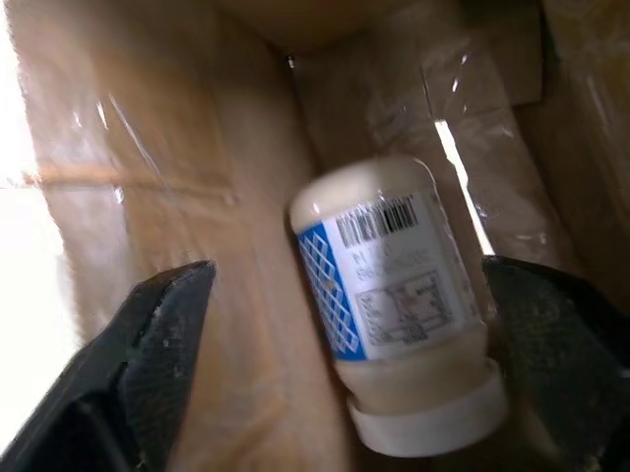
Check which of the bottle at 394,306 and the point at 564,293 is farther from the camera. bottle at 394,306
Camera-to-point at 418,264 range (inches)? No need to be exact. 5
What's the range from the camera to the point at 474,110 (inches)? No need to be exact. 7
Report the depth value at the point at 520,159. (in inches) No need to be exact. 6
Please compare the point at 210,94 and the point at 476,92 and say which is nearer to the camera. point at 210,94
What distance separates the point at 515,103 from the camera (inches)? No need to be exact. 6
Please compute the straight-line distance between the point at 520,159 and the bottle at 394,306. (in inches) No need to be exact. 4
